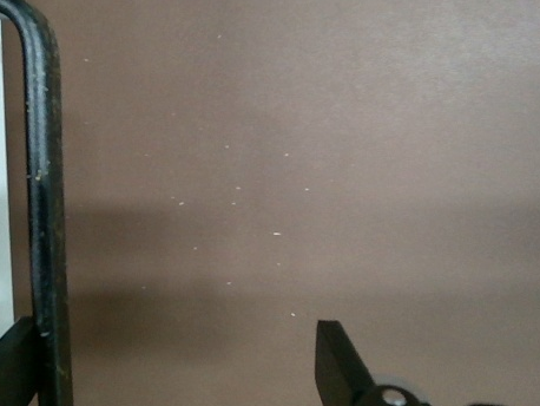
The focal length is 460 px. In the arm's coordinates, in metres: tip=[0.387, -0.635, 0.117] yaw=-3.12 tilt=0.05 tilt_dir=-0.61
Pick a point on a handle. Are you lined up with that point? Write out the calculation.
Handle: pixel (43, 204)
Going straight down, the gripper lands at: (204, 260)
Offset right in the image ≈ -0.036 m
Offset up in the image ≈ 0.056 m
Image right, in the arm's axes = (cos(yaw), sin(yaw)) = (cos(-3.12), sin(-3.12)) = (-1.000, -0.022)
Image up, in the arm's axes = (-sin(yaw), cos(yaw)) = (0.022, -1.000)
Move = offset right * image right + offset up * image up = -0.036 * (-1.000, -0.022) + 0.056 * (0.022, -1.000) = (0.037, -0.055) m
Target = tip + move = (0.387, -0.635) + (0.037, -0.055) = (0.424, -0.690) m
Length of the move = sqrt(0.037^2 + (-0.055)^2) = 0.066 m
Lined up (within 0.02 m)? 0.066 >= 0.02, so no
